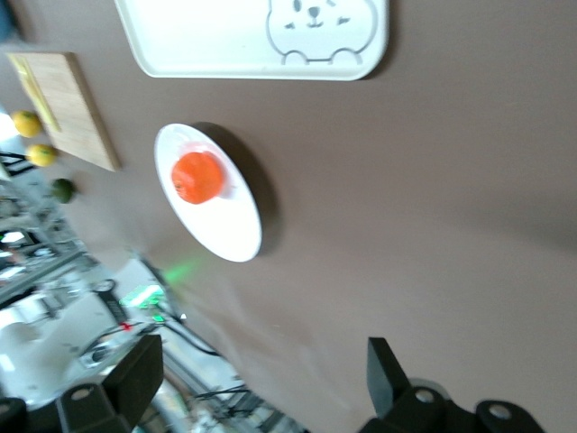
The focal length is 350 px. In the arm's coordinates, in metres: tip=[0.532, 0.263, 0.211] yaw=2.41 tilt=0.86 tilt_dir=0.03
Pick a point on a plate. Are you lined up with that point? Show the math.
Plate: pixel (233, 232)
Where the gripper would land if lowered straight down: (438, 164)
Gap right in the image ≈ -0.265 m
Gap up in the image ≈ -0.207 m
Image right, in the arm's axes = (cos(yaw), sin(yaw)) = (cos(2.41), sin(2.41)) = (-0.744, 0.668)
Image up, in the arm's axes = (-sin(yaw), cos(yaw)) = (-0.668, -0.744)
Move = gap right × image right + gap up × image up = -0.265 × (-0.744, 0.668) + (-0.207) × (-0.668, -0.744) = (0.335, -0.023) m
Goal = tip + move = (0.532, 0.263) + (0.335, -0.023) = (0.867, 0.240) m
Length of the move = √(0.335² + (-0.023)²) = 0.336 m
Lined up (within 0.02 m)? 0.336 ≥ 0.02, so no
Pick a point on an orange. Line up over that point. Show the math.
Orange: pixel (198, 177)
Where the gripper would land if lowered straight down: (438, 164)
Gap right in the image ≈ -0.281 m
Gap up in the image ≈ -0.097 m
Image right, in the arm's axes = (cos(yaw), sin(yaw)) = (cos(2.41), sin(2.41)) = (-0.744, 0.668)
Image up, in the arm's axes = (-sin(yaw), cos(yaw)) = (-0.668, -0.744)
Move = gap right × image right + gap up × image up = -0.281 × (-0.744, 0.668) + (-0.097) × (-0.668, -0.744) = (0.274, -0.116) m
Goal = tip + move = (0.532, 0.263) + (0.274, -0.116) = (0.806, 0.147) m
Length of the move = √(0.274² + (-0.116)²) = 0.298 m
Lined up before moving (within 0.02 m)? 0.298 ≥ 0.02, so no
